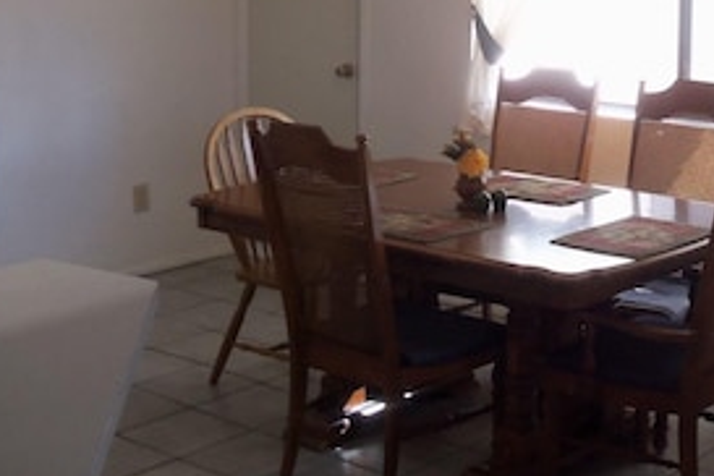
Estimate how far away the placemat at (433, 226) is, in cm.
366.2
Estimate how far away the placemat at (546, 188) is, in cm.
419.9
